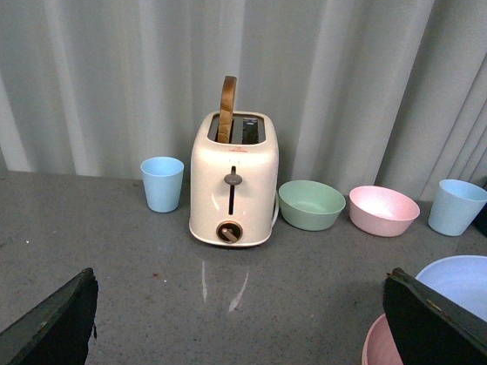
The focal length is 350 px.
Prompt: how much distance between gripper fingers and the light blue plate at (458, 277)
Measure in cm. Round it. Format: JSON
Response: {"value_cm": 44}

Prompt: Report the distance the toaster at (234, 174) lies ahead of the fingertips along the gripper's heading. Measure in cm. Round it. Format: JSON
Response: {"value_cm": 34}

